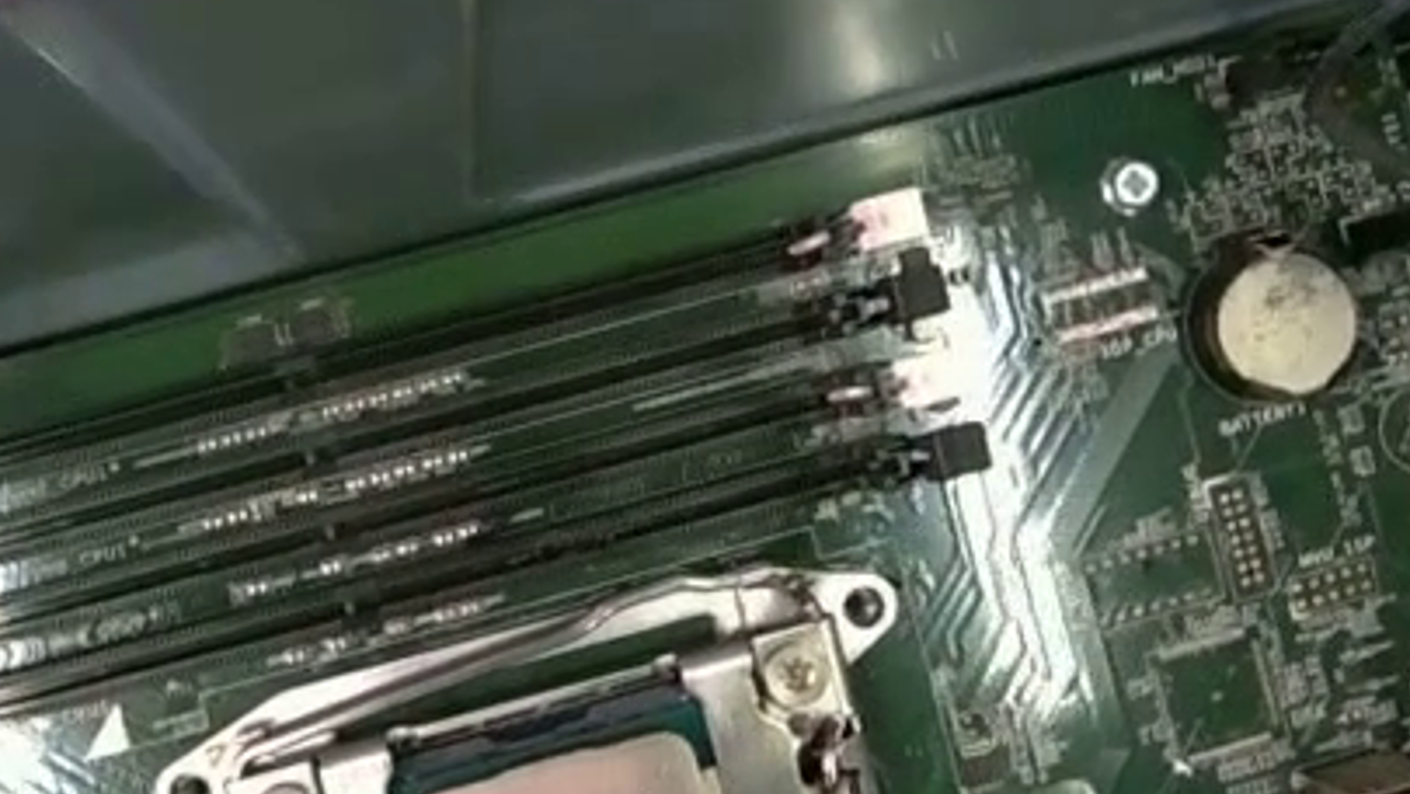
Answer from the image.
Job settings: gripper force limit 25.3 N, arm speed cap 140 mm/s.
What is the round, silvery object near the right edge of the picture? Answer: A coin cell battery
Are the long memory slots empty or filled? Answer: Empty
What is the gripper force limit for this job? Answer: 25.3 N
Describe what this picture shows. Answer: A close view of a green computer motherboard with a row of long memory slots, a processor in a metal socket frame, a round battery and a dark grey surface along the top.
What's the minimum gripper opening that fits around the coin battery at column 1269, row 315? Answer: 0.9 inches
